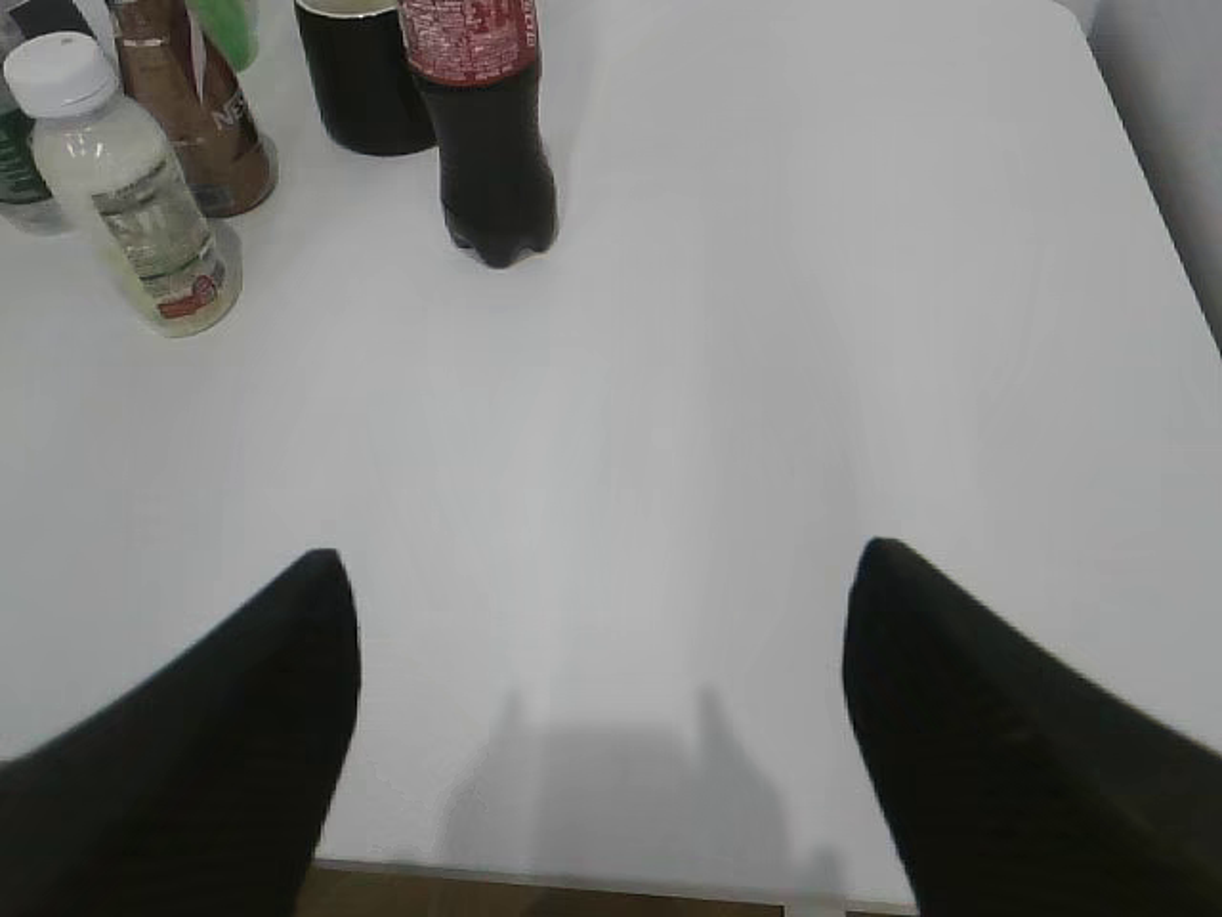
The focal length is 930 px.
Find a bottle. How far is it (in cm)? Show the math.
Pixel: (107, 163)
Edge pixels: (32, 41), (210, 326)
Span in pixels = √((210 - 32)² + (326 - 41)²) = 336 px
Physical span ≈ 15.1 cm
Distance from the camera = focal length · physical span / span in pixels = 930 · 15.1 / 336 = 41.8 cm
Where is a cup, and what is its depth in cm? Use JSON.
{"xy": [371, 106], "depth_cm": 55.0}
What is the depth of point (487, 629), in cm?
38.3
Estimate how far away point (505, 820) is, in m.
0.336
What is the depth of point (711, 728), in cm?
35.3
